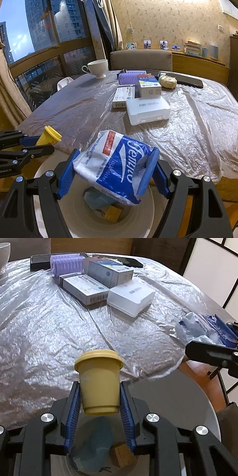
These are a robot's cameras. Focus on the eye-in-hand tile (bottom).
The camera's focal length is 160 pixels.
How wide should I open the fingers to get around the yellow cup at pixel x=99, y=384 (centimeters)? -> Approximately 2.6 cm
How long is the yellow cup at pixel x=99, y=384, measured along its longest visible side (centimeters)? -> Approximately 4.1 cm
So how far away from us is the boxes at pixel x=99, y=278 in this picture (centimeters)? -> Approximately 27.7 cm
